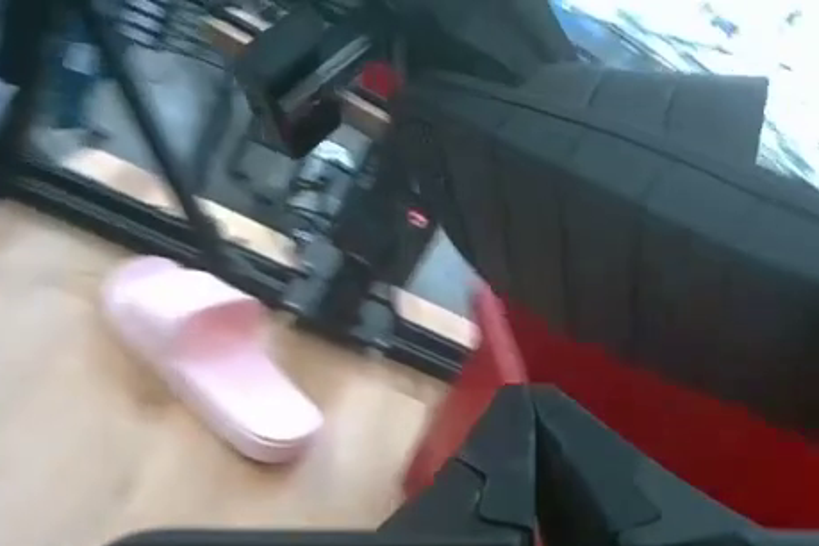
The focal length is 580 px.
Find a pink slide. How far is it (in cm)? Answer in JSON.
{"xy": [213, 357], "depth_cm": 49.9}
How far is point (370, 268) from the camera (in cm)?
65.3
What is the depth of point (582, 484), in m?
0.068
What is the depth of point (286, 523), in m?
0.441
